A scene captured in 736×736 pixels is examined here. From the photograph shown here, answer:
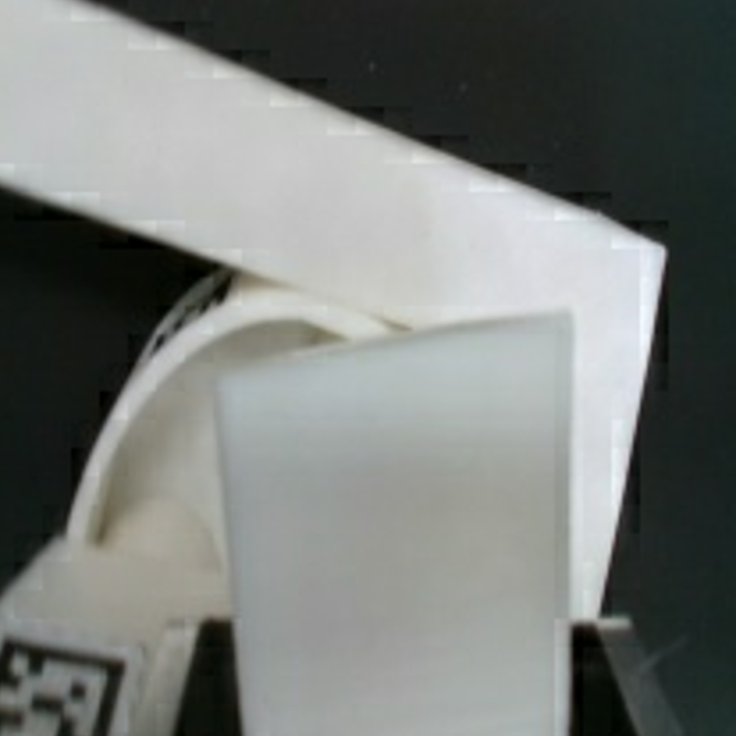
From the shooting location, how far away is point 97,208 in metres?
0.104

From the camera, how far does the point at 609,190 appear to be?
0.487ft

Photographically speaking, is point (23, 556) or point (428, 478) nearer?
point (428, 478)

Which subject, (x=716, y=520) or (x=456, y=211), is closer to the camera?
(x=456, y=211)

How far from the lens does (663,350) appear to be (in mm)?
159

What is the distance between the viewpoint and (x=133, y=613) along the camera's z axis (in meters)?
0.090

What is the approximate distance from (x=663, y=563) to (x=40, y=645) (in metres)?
0.163

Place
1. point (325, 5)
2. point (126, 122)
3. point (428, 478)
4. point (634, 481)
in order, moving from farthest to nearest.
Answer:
1. point (634, 481)
2. point (325, 5)
3. point (126, 122)
4. point (428, 478)

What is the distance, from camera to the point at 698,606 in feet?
0.576

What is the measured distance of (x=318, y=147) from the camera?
108mm

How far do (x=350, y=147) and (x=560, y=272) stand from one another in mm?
48

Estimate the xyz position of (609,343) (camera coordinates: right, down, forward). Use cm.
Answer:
(5.4, -0.3, 12.5)

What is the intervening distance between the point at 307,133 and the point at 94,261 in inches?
2.41

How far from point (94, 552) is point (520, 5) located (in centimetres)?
11.6

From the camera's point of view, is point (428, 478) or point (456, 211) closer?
point (428, 478)

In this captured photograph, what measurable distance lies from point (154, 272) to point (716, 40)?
146mm

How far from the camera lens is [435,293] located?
0.117m

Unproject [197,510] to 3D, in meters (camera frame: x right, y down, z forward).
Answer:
(-0.042, 0.019, 0.137)

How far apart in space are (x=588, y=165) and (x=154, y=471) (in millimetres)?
117

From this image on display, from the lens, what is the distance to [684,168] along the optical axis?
5.92 inches

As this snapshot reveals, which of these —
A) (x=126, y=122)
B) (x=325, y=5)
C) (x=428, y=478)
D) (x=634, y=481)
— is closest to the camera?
(x=428, y=478)

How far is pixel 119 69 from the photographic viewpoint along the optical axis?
10.0cm

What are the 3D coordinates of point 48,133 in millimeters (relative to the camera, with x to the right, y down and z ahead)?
(-57, -24, 100)
